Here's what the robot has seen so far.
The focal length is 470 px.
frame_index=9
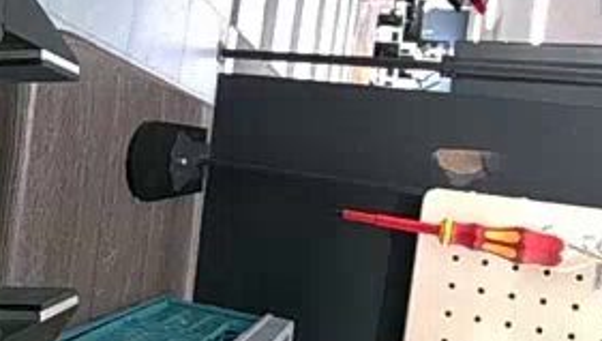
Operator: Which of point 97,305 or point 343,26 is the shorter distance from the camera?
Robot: Point 97,305
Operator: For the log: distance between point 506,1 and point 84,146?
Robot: 4.24 metres
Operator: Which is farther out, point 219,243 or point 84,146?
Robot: Point 219,243
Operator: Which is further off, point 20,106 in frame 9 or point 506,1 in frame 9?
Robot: Point 506,1 in frame 9
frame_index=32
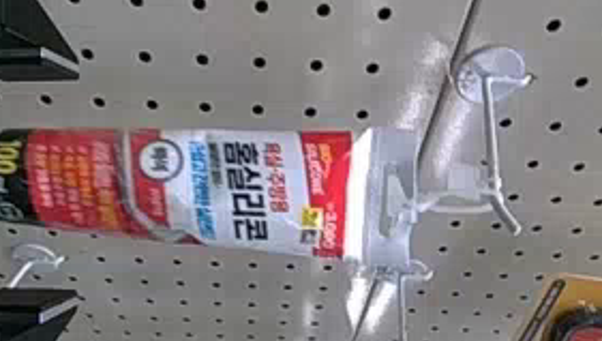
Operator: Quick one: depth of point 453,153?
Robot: 0.28 metres
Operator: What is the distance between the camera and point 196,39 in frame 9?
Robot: 1.93 metres
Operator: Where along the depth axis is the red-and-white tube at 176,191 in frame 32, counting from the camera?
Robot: 0.16 metres
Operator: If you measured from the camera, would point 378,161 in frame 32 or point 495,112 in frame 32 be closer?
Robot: Point 378,161 in frame 32
